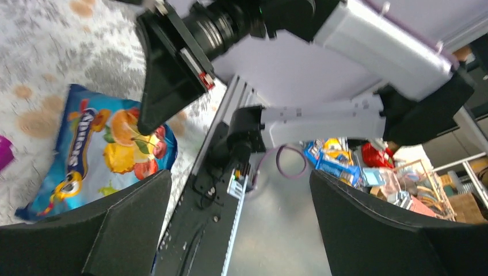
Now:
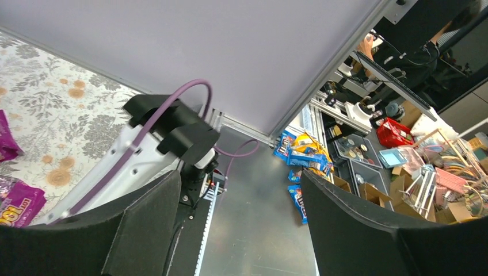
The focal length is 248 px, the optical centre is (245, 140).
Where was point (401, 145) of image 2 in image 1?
[382, 167]
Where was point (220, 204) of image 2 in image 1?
[248, 205]
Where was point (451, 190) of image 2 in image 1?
hidden
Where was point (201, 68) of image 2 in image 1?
hidden
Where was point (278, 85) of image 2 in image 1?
[337, 75]
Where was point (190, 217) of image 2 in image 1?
[215, 218]
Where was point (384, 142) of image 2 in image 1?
[367, 160]
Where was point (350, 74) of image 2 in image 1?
hidden
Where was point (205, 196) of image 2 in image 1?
[233, 192]
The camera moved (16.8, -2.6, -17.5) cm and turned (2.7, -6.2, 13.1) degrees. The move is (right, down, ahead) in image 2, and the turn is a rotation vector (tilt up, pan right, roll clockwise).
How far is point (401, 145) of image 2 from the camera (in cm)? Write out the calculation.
Match in image 1: (382, 167)
Lens distortion: small
Without the rotation = (382, 167) rotated by (-2.7, 6.2, -13.1) degrees = (424, 144)
Parallax in x = 424 − 401 = 23 px
Pixels from centre = 424 − 245 = 179 px
Depth = (focal length × move right − pixels from centre × move ahead) / parallax = (248 × 16.8 − 179 × (-17.5)) / 23 = (4166.4 − (-3132.5)) / 23 = 7298.9 / 23 = 317.3 cm
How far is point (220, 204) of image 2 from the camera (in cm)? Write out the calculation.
Match in image 1: (248, 205)
Lens distortion: small
Without the rotation = (248, 205) rotated by (-2.7, 6.2, -13.1) degrees = (291, 213)
Parallax in x = 291 − 220 = 71 px
Pixels from centre = 291 − 245 = 46 px
Depth = (focal length × move right − pixels from centre × move ahead) / parallax = (248 × 16.8 − 46 × (-17.5)) / 71 = (4166.4 − (-805)) / 71 = 4971.4 / 71 = 70.0 cm
